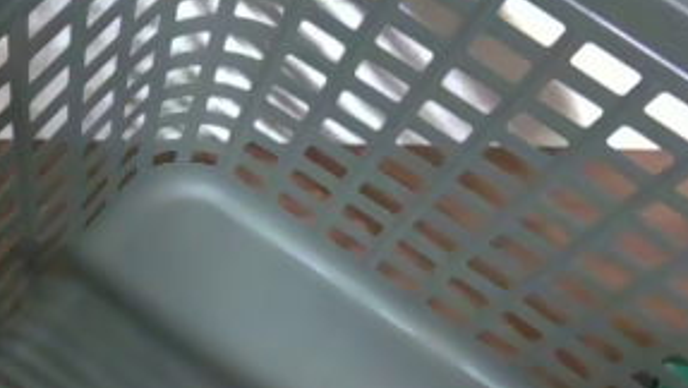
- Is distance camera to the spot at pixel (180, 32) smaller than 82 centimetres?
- yes
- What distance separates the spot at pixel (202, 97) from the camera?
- roughly 41.5 centimetres
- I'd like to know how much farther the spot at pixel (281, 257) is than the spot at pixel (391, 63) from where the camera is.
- roughly 9.5 centimetres
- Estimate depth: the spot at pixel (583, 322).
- roughly 43.3 centimetres
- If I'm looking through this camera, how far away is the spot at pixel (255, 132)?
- roughly 43.2 centimetres
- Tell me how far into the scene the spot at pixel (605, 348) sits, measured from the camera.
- roughly 44.6 centimetres
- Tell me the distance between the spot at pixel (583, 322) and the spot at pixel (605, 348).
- roughly 2.5 centimetres
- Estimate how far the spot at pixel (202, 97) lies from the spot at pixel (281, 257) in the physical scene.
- roughly 11.0 centimetres
